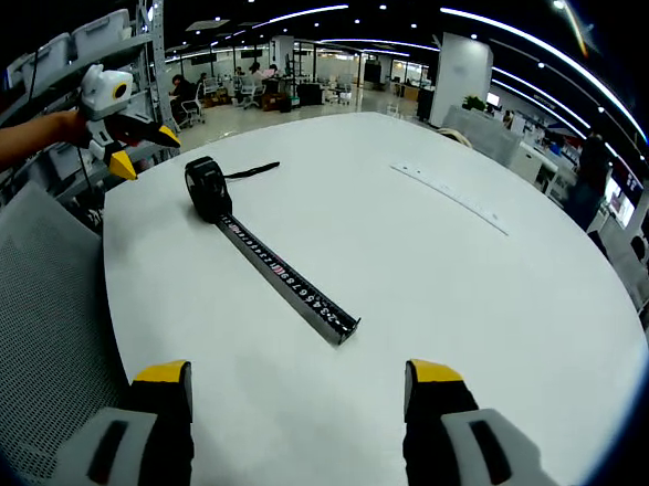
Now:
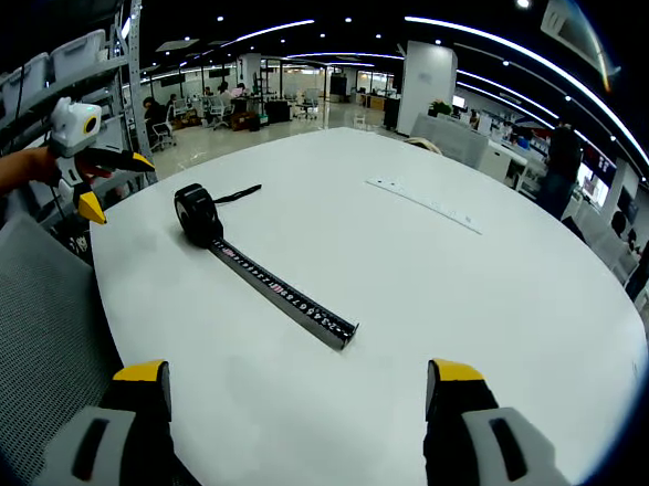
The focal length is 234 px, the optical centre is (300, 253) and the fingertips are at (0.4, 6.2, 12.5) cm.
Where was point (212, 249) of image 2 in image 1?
[219, 224]
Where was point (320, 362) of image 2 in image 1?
[318, 358]
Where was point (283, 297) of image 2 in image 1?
[283, 280]
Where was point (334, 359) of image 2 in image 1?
[332, 355]
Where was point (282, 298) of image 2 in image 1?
[282, 282]
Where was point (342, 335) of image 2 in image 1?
[341, 328]
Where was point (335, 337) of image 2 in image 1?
[333, 330]
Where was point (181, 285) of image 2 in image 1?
[183, 260]
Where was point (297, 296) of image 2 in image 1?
[299, 280]
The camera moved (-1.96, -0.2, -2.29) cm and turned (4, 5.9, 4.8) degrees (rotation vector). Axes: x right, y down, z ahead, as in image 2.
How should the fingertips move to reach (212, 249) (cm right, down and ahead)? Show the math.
Match in image 1: (219, 224)
Lens distortion: small
With the camera's turn undone = (219, 224) rotated by (-4, -5.9, -4.8) degrees = (190, 248)
Parallax in x = 190 - 212 = -22 px
Pixels from centre = 190 - 300 = -110 px
Depth = (focal length * move right - pixels from centre * move ahead) / parallax = (234 * (-1.96) - (-110) * (-2.29)) / (-22) = (-458.64 - 251.9) / (-22) = -710.54 / (-22) = 32.3 cm
Right of the camera: about -12.7 cm
Down from the camera: about -0.7 cm
Offset = (right, down, depth) - fingertips = (-12.7, -0.7, 32.3) - (0.4, 6.2, 12.5) = (-13.1, -6.9, 19.8) cm
If I closed now, would that point be between the fingertips? no
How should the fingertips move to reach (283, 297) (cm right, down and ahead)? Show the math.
Match in image 1: (283, 280)
Lens distortion: small
With the camera's turn undone = (283, 280) rotated by (-4, -5.9, -4.8) degrees = (261, 300)
Parallax in x = 261 - 283 = -22 px
Pixels from centre = 261 - 300 = -39 px
Depth = (focal length * move right - pixels from centre * move ahead) / parallax = (234 * (-1.96) - (-39) * (-2.29)) / (-22) = (-458.64 - 89.31) / (-22) = -547.95 / (-22) = 24.9 cm
Right of the camera = (x - centre x) * depth / focal length = (283 - 300) * 24.9 / 234 = -1.8 cm
Down from the camera = (y - centre y) * depth / focal length = (297 - 253) * 24.9 / 234 = 4.7 cm
Offset = (right, down, depth) - fingertips = (-1.8, 4.7, 24.9) - (0.4, 6.2, 12.5) = (-2.2, -1.5, 12.4) cm
If I closed now, would that point be between the fingertips? no
